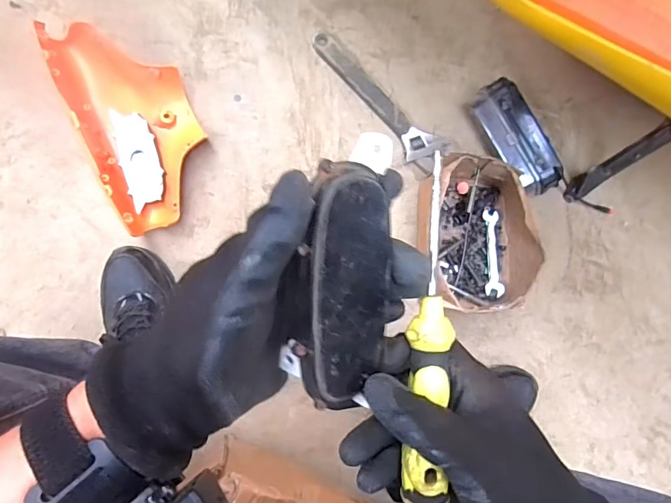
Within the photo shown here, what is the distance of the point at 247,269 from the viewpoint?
0.600ft

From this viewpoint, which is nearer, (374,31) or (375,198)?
(375,198)

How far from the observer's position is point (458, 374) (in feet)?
0.832

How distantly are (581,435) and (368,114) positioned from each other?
611 mm

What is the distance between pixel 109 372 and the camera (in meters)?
0.190

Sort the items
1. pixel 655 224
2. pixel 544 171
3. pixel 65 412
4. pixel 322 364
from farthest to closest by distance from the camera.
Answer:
pixel 655 224
pixel 544 171
pixel 322 364
pixel 65 412

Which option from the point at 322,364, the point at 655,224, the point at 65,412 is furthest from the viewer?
the point at 655,224

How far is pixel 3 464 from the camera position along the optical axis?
7.12 inches

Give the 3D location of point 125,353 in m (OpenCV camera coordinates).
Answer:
(-0.094, 0.046, 0.197)

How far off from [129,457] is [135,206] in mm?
509

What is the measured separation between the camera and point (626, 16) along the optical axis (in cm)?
48.3

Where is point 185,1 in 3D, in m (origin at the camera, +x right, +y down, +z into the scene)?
(-0.232, -0.389, 0.684)

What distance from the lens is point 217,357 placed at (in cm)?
18.2

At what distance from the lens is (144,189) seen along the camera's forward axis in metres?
0.637

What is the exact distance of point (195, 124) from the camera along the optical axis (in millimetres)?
667

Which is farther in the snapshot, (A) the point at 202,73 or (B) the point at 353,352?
(A) the point at 202,73

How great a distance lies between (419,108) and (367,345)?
1.854 ft

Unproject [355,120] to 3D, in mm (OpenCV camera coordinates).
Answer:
(33, -209, 702)

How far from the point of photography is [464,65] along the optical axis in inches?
28.70

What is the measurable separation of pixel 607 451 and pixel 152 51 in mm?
940

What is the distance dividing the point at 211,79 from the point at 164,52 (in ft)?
0.259

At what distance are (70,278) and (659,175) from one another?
0.946 metres

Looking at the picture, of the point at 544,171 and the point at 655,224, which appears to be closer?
the point at 544,171
